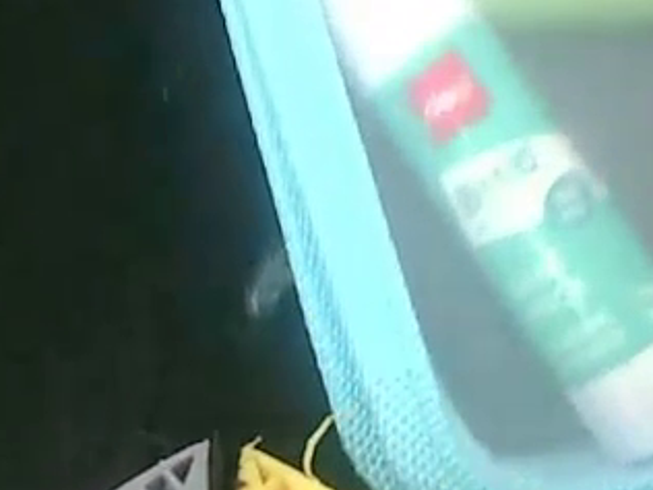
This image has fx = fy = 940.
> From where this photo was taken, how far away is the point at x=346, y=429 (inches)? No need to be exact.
5 in
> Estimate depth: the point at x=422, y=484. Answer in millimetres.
115 mm
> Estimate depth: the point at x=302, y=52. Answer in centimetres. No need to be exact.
13 cm
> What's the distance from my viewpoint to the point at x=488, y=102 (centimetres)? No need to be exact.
13 cm
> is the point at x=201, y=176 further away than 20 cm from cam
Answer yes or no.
no
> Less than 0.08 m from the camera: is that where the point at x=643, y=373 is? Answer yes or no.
no
